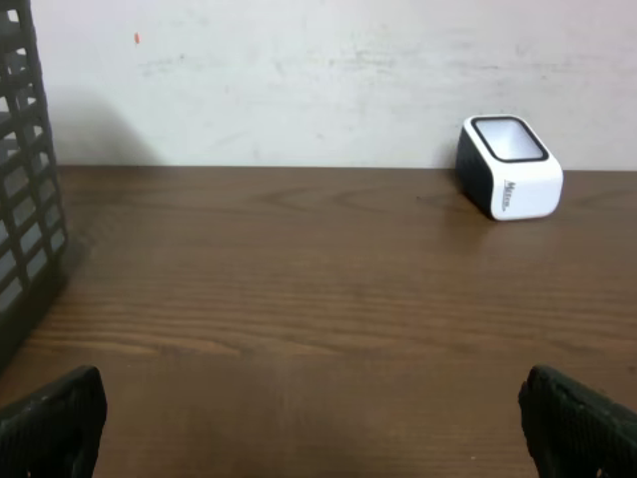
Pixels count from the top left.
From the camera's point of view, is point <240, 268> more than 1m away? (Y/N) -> N
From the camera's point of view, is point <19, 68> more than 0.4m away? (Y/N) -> N
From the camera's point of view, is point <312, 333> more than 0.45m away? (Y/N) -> N
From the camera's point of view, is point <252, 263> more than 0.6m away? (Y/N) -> N
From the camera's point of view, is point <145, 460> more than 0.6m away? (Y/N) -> N
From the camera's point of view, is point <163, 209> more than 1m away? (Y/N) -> N
